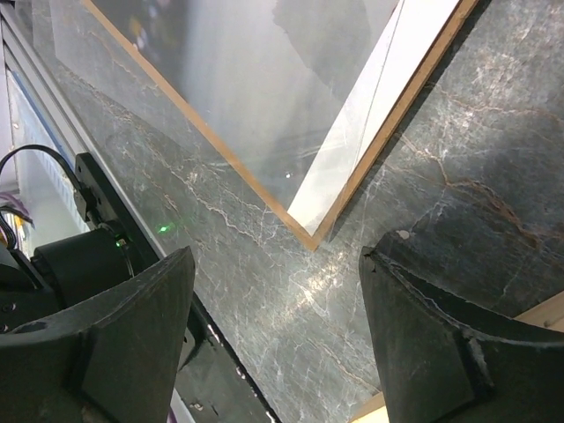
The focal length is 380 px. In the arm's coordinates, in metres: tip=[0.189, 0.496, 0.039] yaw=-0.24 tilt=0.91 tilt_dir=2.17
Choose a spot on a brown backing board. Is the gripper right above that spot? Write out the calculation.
Brown backing board: pixel (311, 240)
Where the gripper would land: (320, 235)
Offset right in the image ≈ -0.005 m
Offset up in the image ≈ -0.004 m
Image right, in the arm's axes = (cos(yaw), sin(yaw)) = (cos(-0.24), sin(-0.24)) = (0.971, -0.238)
Image up, in the arm's axes = (-sin(yaw), cos(yaw)) = (0.238, 0.971)
Move = offset right × image right + offset up × image up = -0.005 × (0.971, -0.238) + (-0.004) × (0.238, 0.971) = (-0.006, -0.003) m
New position = tip + move = (0.189, 0.496) + (-0.006, -0.003) = (0.183, 0.493) m
Distance to move = √((-0.006)² + (-0.003)²) = 0.007 m
Lined up (within 0.02 m)? 0.007 < 0.02, so yes
